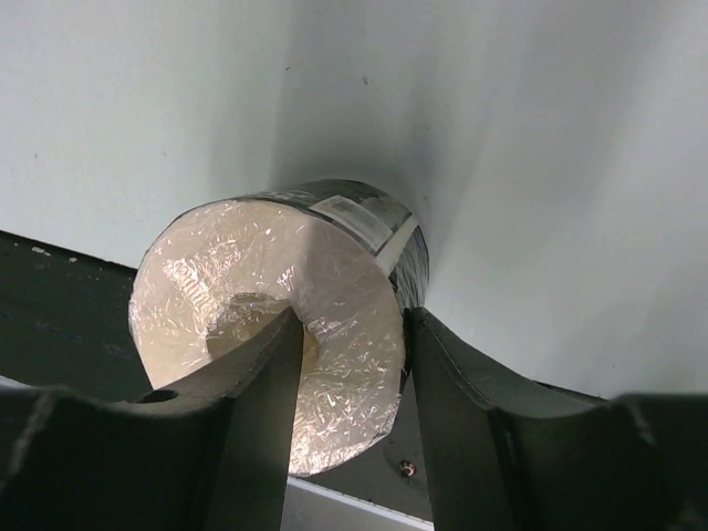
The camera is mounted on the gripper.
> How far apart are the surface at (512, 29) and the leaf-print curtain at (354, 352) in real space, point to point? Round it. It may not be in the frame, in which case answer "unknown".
unknown
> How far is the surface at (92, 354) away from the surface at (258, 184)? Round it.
roughly 19 centimeters
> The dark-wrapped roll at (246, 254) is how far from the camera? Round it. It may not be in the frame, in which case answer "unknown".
roughly 13 centimeters
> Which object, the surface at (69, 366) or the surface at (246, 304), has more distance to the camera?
the surface at (69, 366)
